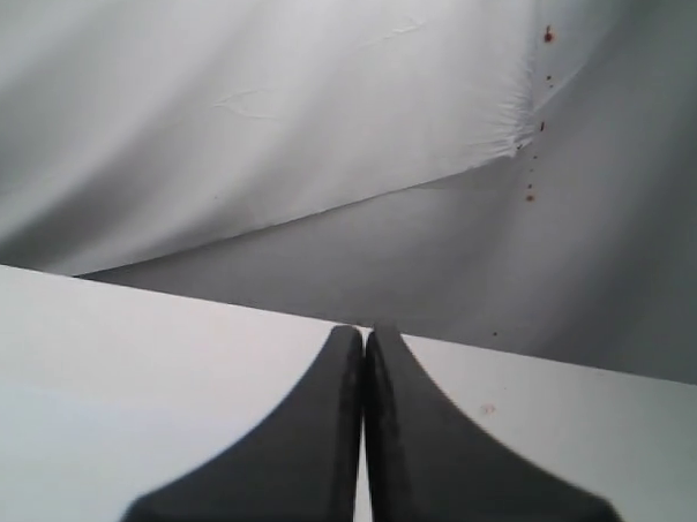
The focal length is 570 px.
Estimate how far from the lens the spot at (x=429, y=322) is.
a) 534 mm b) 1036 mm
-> b
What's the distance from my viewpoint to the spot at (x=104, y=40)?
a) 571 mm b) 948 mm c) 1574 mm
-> b
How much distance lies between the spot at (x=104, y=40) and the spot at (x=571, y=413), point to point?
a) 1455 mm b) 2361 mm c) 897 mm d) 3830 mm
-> c
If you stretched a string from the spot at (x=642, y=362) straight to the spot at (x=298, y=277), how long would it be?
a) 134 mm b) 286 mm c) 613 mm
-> c
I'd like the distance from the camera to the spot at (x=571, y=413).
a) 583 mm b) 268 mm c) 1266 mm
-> a
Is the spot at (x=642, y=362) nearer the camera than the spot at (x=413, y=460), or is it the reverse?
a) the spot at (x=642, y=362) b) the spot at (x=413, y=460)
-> b
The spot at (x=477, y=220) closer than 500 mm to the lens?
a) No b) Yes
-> a
